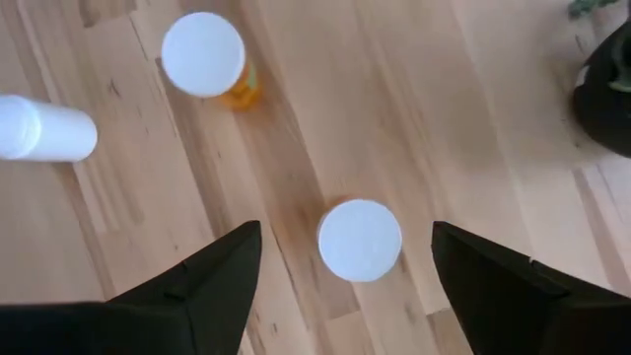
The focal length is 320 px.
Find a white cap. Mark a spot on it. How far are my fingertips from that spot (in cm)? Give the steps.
Where the fingertips would meet: pixel (352, 232), depth: about 10.9 cm
White cap: pixel (202, 44), depth: about 17.4 cm
Ahead = object depth - fingertip depth = 17.4 - 10.9 = 6.5 cm
Right of the fingertips: about -7.5 cm
Down from the fingertips: about -9.1 cm
Straight-line distance = sqrt(ahead^2 + right^2 + down^2) = sqrt(6.5^2 + (-7.5)^2 + (-9.1)^2) = 13.5 cm
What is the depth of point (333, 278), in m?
0.24
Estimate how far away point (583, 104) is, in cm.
20.5
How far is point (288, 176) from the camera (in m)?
0.24
